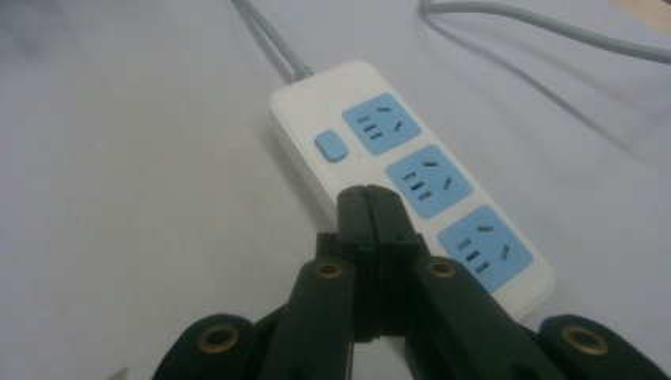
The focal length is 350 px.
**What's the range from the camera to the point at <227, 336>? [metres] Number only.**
0.058

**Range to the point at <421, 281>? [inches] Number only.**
2.7

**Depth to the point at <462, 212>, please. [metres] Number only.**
0.168

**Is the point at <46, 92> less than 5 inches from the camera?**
no

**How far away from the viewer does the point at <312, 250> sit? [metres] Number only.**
0.186

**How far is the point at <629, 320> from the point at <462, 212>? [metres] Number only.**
0.109

